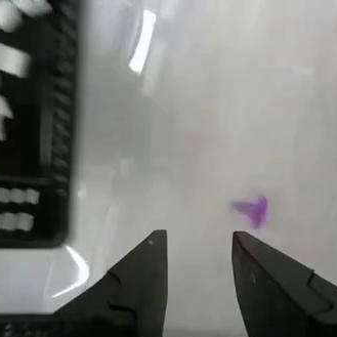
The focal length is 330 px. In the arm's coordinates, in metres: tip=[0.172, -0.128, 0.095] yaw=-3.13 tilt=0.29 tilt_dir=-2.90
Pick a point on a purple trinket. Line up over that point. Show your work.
Purple trinket: pixel (252, 209)
Spot straight below the gripper: (141, 173)
Gap right in the picture: about 0.079 m
Gap up in the picture: about -0.032 m
Picture right, in the arm's axes = (cos(yaw), sin(yaw)) = (cos(-3.13), sin(-3.13)) = (-1.000, -0.012)
Picture up, in the arm's axes = (-sin(yaw), cos(yaw)) = (0.012, -1.000)
Move = gap right * picture right + gap up * picture up = 0.079 * (-1.000, -0.012) + (-0.032) * (0.012, -1.000) = (-0.079, 0.031) m
Goal = tip + move = (0.172, -0.128) + (-0.079, 0.031) = (0.093, -0.097) m
Distance to move = sqrt((-0.079)^2 + 0.031^2) = 0.085 m
Lined up already (within 0.02 m)? 0.085 >= 0.02, so no
